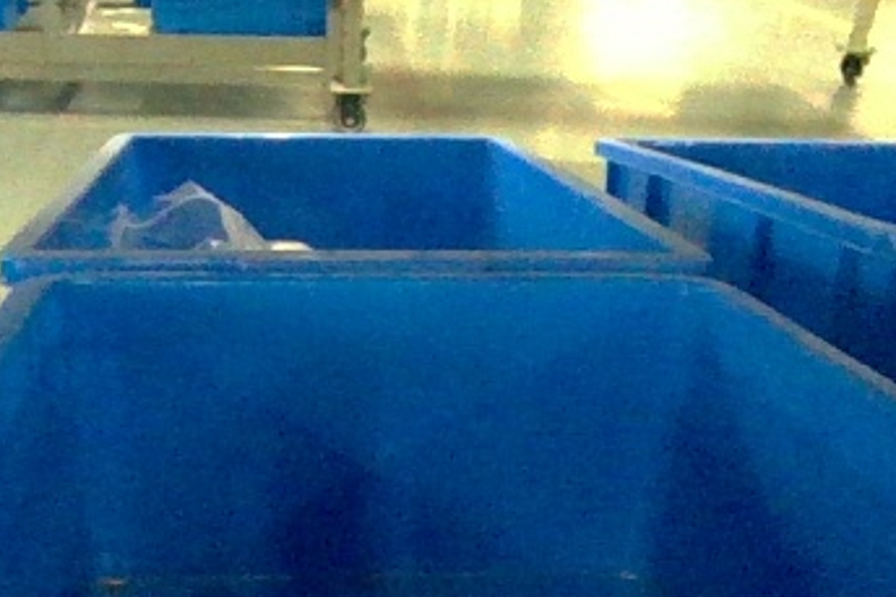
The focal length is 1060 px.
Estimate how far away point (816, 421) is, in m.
0.376
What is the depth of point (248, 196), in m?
0.936
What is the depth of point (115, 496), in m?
0.507
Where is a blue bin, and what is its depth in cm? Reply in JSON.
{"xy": [498, 186], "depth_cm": 87.9}
